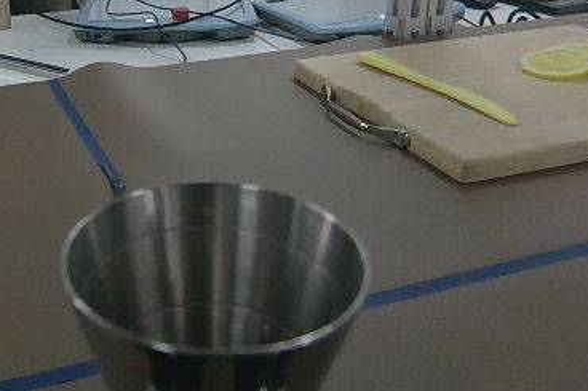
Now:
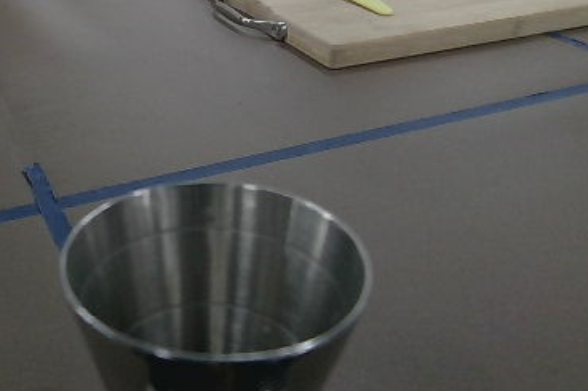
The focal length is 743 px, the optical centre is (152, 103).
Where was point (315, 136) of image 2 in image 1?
[464, 264]
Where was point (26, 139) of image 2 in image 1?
hidden
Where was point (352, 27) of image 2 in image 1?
[479, 139]
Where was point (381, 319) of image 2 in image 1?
out of view
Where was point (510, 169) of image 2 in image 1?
out of view
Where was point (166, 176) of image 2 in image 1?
hidden
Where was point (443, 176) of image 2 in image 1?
out of view
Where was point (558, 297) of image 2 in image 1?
out of view
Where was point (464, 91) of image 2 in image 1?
out of view
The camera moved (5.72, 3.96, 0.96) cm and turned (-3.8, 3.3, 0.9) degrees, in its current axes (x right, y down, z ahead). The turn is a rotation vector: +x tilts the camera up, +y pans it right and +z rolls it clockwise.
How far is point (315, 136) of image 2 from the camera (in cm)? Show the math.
In image 1: (464, 264)
Lens distortion: small
Without the rotation = (464, 264) rotated by (3.8, -3.3, -0.9) degrees = (414, 206)
Disparity in x = 414 - 315 = 99 px
Pixels from centre = 414 - 152 = 262 px
Depth = (focal length * move right - pixels from centre * move ahead) / disparity = (743 * 5.72 - 262 * 0.96) / 99 = (4249.96 - 251.52) / 99 = 3998.44 / 99 = 40.4 cm
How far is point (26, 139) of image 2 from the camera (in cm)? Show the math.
In image 1: hidden, so can't triangulate
Estimated depth ≈ 40.9 cm
